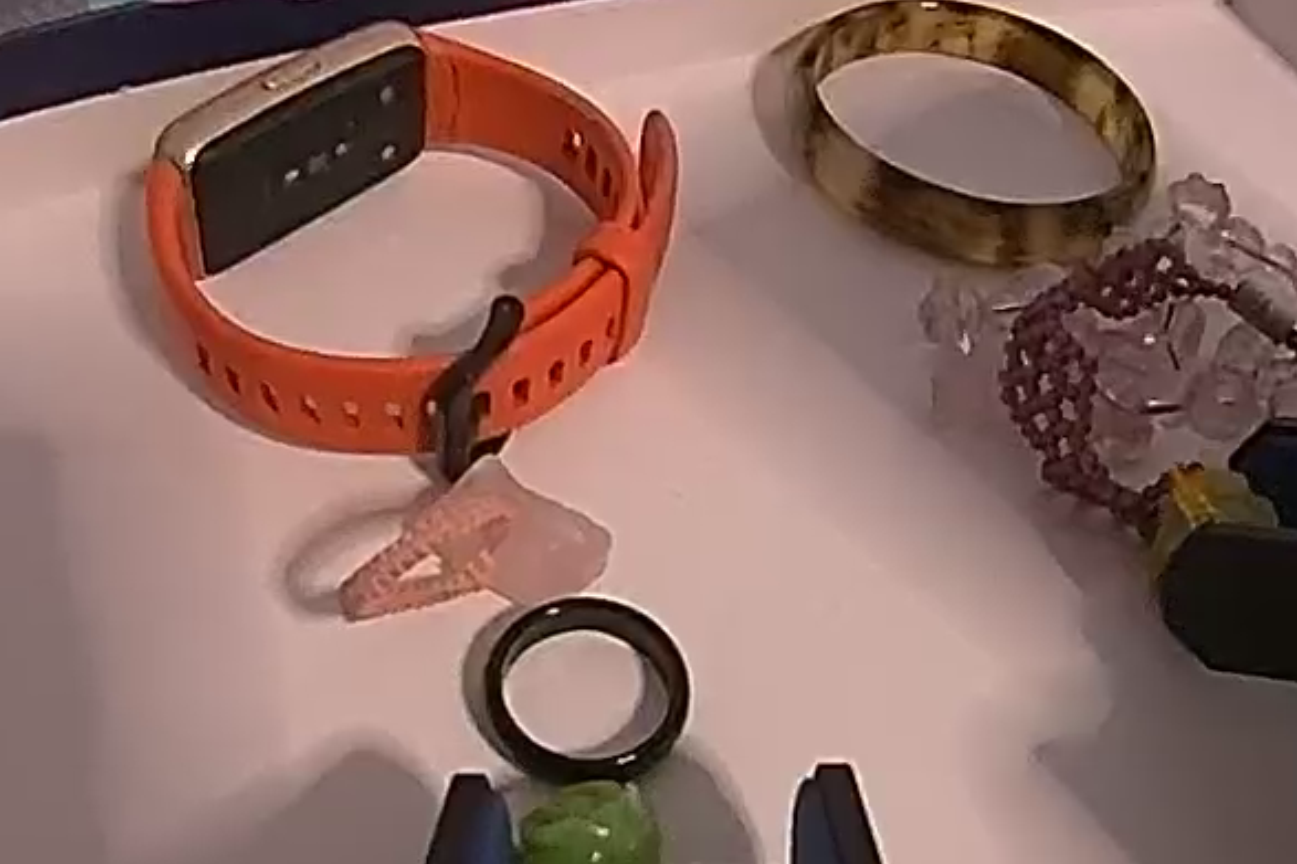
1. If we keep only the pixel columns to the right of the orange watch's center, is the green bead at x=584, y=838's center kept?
yes
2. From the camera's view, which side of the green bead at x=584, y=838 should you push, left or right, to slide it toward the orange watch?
right
